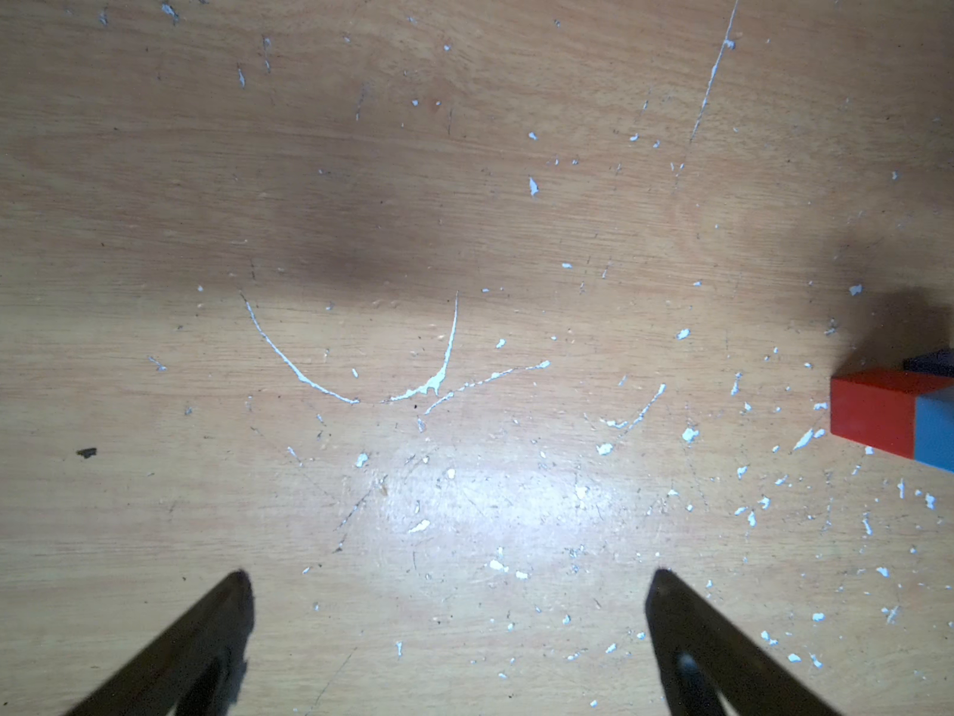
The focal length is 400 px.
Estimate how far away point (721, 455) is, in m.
0.230
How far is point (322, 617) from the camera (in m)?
0.215
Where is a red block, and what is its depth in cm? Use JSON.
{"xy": [870, 396], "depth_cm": 21.5}
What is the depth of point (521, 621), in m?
0.231
